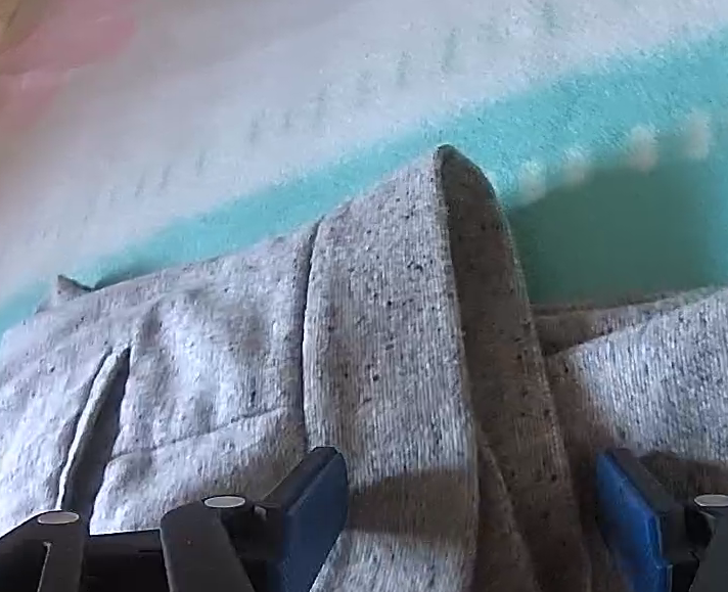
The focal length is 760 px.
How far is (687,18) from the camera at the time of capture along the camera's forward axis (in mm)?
239

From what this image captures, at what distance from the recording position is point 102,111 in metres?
0.491

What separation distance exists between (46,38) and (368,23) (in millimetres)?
457

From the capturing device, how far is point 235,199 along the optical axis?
0.342m

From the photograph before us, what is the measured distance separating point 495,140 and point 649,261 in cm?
8.1

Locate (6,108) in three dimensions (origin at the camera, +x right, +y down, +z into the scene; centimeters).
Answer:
(-32.9, -16.7, 63.0)

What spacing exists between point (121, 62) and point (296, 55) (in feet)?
0.683

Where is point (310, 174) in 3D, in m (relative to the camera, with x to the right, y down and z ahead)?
(-0.023, -0.050, 0.319)

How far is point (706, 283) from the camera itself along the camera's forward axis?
194mm

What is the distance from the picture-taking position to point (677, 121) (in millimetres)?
224

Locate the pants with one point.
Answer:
(480, 347)

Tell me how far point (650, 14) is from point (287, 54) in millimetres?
191

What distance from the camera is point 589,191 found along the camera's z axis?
231mm

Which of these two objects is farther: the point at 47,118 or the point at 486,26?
the point at 47,118

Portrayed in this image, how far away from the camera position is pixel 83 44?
58.9 cm

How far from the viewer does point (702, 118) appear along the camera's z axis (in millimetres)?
219

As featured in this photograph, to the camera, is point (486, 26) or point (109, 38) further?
point (109, 38)
